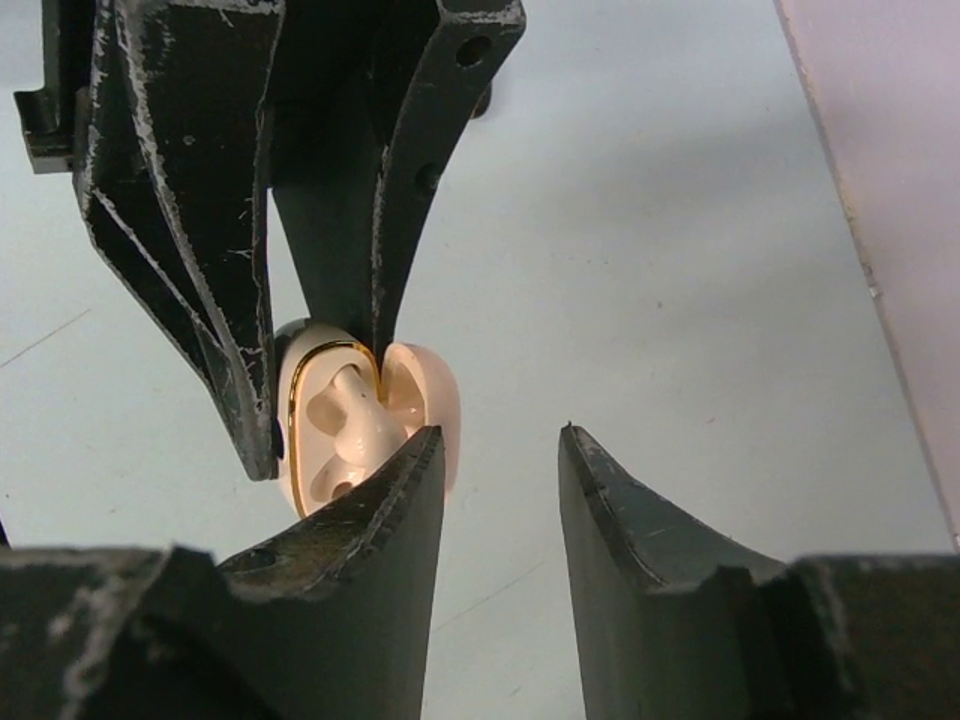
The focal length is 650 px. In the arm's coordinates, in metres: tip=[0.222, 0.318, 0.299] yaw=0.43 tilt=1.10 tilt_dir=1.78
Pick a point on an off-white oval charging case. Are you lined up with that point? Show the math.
Off-white oval charging case: pixel (357, 408)
Spot straight below the gripper: (325, 458)
Offset right in the picture ≈ -0.032 m (measured parallel to the ground, though from here the point appears right of the landing spot)
Offset up in the picture ≈ 0.006 m
Picture right, in the arm's axes = (cos(yaw), sin(yaw)) = (cos(0.43), sin(0.43)) = (0.909, 0.417)
Picture up, in the arm's axes = (-sin(yaw), cos(yaw)) = (-0.417, 0.909)
Move = offset right × picture right + offset up × picture up = -0.032 × (0.909, 0.417) + 0.006 × (-0.417, 0.909) = (-0.032, -0.008) m
Target = tip + move = (0.222, 0.318) + (-0.032, -0.008) = (0.190, 0.310) m
Length of the move = √((-0.032)² + (-0.008)²) = 0.033 m
Lined up (within 0.02 m)? 0.033 ≥ 0.02, so no
